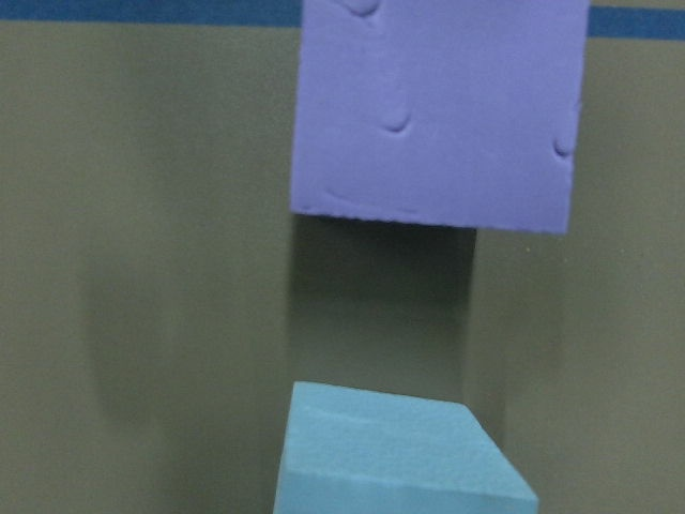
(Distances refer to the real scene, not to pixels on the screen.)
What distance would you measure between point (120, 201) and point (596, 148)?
0.517ft

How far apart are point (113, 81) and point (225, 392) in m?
0.106

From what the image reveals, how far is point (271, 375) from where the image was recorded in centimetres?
16.5

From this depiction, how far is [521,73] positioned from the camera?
0.339 feet

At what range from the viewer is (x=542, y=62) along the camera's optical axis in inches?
4.08

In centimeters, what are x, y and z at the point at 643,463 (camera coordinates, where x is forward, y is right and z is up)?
(17.6, 10.8, -7.4)

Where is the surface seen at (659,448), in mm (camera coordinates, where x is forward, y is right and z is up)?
(176, 113, -69)

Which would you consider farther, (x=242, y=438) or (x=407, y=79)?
(x=242, y=438)

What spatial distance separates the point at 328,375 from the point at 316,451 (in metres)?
0.055

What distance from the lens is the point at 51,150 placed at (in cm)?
15.6

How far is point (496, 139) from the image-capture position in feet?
0.342

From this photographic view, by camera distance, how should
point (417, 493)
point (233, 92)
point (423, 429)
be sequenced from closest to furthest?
point (417, 493) → point (423, 429) → point (233, 92)

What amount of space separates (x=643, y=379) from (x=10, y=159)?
0.735ft

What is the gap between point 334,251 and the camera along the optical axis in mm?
163

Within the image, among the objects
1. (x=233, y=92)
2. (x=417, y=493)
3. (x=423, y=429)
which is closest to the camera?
(x=417, y=493)

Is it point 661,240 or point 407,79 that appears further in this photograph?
point 661,240

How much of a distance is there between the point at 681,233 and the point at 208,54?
0.169 m

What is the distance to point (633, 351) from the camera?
0.564 ft

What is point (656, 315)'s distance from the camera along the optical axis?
172 mm

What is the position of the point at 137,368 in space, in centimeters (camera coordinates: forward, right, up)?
(16.3, -6.8, -3.7)

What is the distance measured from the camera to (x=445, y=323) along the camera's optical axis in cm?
16.7

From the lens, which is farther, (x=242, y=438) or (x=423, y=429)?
(x=242, y=438)

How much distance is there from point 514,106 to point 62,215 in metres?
0.138
